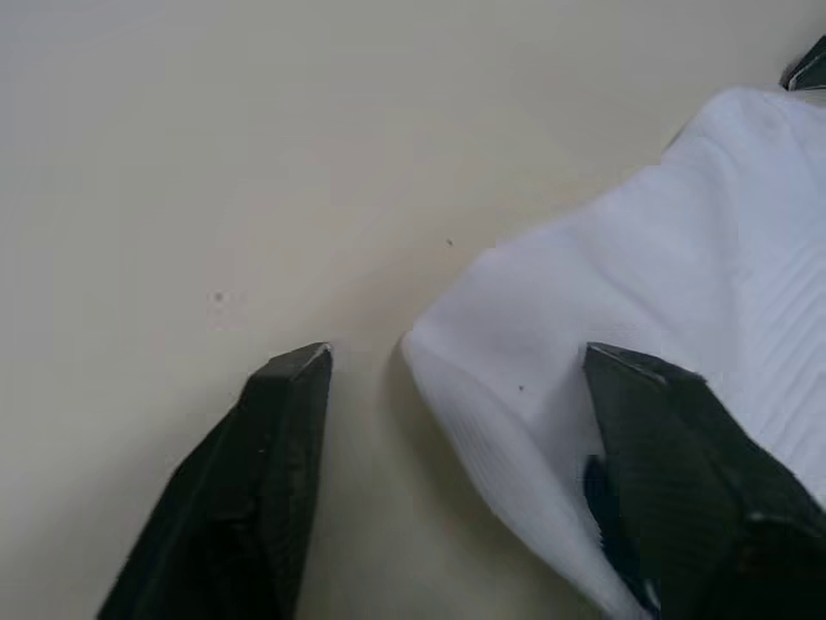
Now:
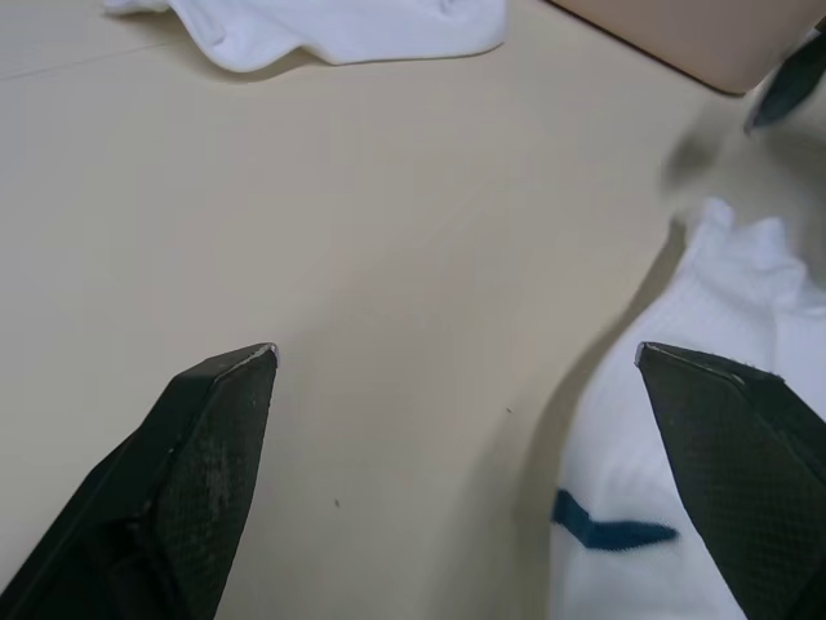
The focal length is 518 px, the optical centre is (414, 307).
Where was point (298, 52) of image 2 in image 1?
out of view
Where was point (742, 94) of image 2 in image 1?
out of view
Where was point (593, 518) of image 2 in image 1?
moved
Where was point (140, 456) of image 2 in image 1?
on the gripper
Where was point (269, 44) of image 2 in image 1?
out of view
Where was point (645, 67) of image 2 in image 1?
out of view
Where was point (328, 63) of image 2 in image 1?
out of view
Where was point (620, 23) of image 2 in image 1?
out of view
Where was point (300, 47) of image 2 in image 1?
out of view
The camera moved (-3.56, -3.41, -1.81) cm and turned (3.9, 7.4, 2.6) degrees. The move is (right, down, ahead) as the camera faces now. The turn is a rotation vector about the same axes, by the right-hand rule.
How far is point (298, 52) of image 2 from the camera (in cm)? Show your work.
Same point in image 1: out of view, so can't triangulate
Depth by eye ≈ 26.9 cm
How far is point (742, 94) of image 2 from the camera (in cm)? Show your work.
Same point in image 1: out of view, so can't triangulate
Depth by eye ≈ 36.8 cm
